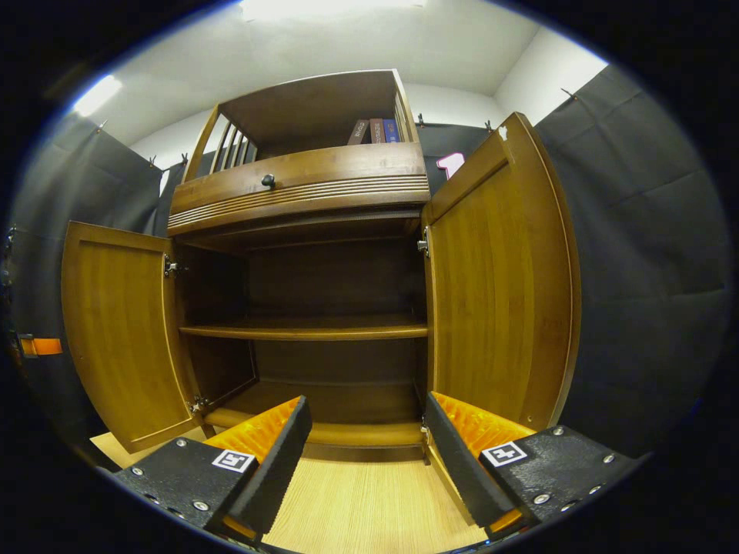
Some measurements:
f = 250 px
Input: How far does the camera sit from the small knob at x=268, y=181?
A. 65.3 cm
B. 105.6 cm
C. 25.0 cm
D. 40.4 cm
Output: D.
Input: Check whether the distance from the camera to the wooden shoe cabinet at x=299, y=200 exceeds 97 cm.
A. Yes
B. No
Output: B.
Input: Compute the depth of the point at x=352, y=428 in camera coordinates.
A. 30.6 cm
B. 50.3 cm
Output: B.
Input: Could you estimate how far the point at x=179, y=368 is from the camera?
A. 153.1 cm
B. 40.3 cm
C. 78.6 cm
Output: B.
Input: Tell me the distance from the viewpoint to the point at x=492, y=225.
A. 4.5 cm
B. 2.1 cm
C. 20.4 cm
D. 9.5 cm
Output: C.
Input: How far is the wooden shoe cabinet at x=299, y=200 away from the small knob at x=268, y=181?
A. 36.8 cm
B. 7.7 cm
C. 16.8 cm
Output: B.
